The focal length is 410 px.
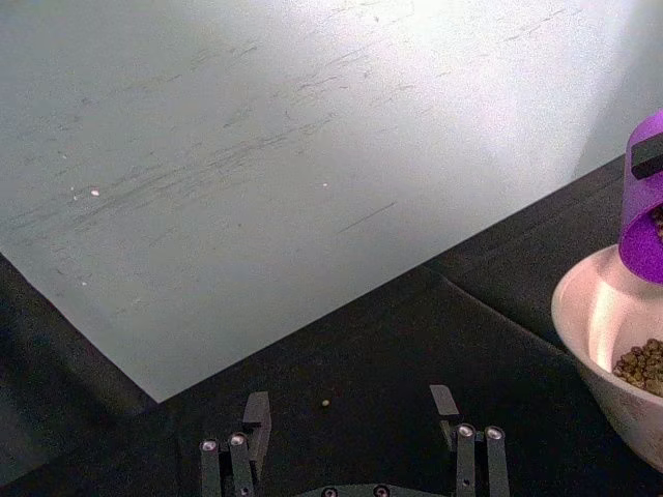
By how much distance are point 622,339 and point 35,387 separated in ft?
2.16

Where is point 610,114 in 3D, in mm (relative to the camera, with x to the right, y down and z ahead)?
(604, -279, 880)

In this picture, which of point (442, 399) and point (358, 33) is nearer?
point (442, 399)

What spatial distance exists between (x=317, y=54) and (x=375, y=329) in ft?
1.51

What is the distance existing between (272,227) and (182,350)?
270mm

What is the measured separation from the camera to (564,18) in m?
0.76

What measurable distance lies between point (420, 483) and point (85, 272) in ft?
1.91

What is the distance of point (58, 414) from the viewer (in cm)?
55.6

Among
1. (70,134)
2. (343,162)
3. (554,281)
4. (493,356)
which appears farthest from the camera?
(343,162)

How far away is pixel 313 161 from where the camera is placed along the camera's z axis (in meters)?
0.69

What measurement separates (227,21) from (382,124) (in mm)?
293

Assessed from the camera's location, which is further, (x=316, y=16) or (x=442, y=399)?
(x=316, y=16)

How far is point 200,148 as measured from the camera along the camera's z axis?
2.052ft

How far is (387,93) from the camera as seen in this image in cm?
69.6

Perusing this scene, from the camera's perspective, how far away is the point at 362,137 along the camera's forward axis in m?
0.71

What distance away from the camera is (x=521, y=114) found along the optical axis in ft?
2.63

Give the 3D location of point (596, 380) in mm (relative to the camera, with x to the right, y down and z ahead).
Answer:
(123, 65, 189)

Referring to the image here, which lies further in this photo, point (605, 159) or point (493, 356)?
point (605, 159)

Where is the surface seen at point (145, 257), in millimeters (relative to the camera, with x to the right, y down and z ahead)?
(-298, 24, 647)

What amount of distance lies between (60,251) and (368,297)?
0.48m

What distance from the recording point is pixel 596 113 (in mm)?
865

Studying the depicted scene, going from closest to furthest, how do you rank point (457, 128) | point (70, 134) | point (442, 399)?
1. point (442, 399)
2. point (70, 134)
3. point (457, 128)

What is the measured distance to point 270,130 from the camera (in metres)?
0.65
